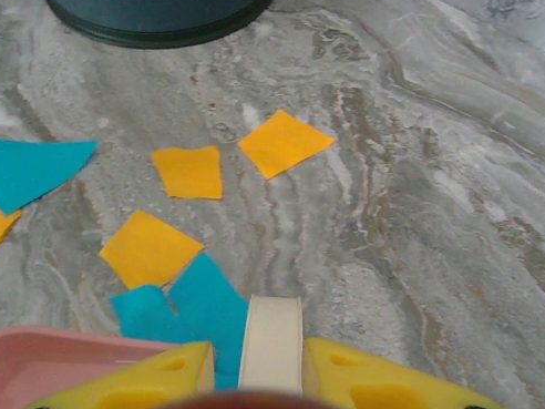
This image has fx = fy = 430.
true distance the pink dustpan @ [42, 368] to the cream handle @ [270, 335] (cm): 18.9
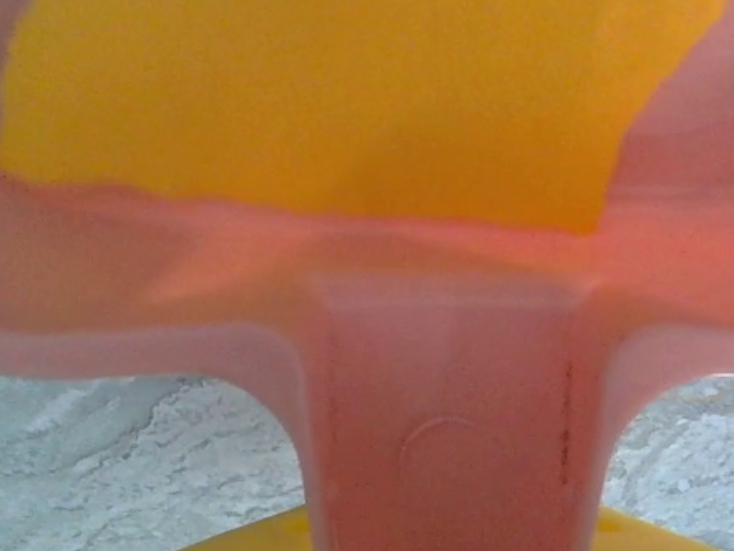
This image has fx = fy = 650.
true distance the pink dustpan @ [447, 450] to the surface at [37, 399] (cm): 8.3
